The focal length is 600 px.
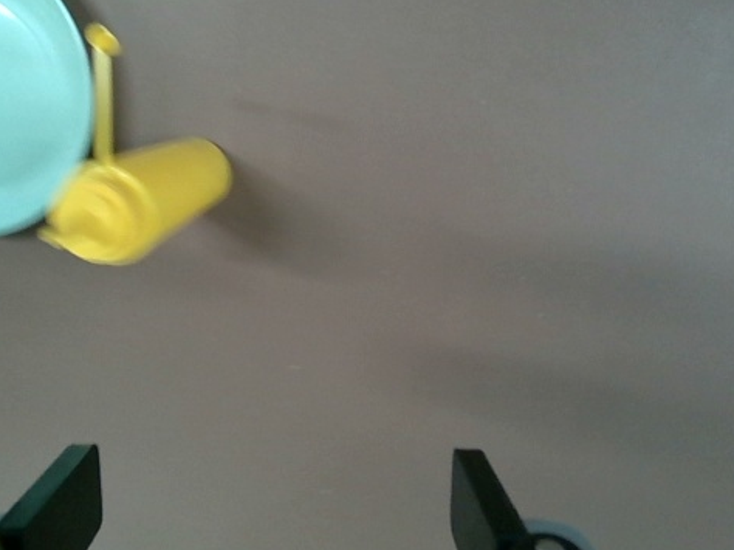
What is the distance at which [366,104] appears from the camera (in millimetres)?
379

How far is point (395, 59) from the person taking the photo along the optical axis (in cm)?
37.0

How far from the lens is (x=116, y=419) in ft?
1.516

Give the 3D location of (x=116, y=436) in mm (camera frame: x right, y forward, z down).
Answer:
(-198, 467, 128)

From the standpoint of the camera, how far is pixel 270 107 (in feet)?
1.258

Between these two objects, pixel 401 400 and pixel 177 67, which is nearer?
pixel 177 67

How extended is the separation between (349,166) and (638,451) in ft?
0.937

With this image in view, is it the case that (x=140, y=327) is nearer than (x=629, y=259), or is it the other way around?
(x=629, y=259)

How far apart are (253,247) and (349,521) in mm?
229

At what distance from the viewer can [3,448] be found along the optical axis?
1.568ft

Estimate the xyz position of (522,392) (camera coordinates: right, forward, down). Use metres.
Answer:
(0.108, 0.432, 0.082)

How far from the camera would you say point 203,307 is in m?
0.429

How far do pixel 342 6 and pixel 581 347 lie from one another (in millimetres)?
274

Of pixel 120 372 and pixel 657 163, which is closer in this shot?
pixel 657 163

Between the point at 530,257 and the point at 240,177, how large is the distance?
0.656 feet

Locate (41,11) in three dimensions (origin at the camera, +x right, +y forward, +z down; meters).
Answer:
(-0.210, 0.362, -0.170)

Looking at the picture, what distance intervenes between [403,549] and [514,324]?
0.203 m

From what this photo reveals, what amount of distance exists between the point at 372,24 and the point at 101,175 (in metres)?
0.197

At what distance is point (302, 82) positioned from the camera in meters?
0.378

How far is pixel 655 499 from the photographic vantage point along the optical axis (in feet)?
1.483

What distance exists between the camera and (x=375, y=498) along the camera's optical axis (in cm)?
46.7
